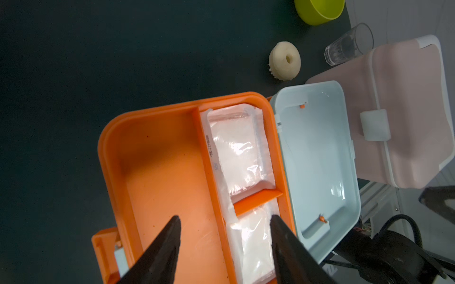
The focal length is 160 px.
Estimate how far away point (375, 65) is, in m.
0.233
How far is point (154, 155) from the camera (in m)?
0.146
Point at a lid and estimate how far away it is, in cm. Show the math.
Pixel: (308, 108)
Edges: (304, 85), (336, 244)
Size in pixels = sqrt((336 - 304)**2 + (244 - 85)**2) = 162 px
Actual size ~ 22.1 cm
Depth = focal length * actual size / size in pixels = 160 * 22.1 / 162 = 21.8 cm
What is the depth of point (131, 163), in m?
0.138
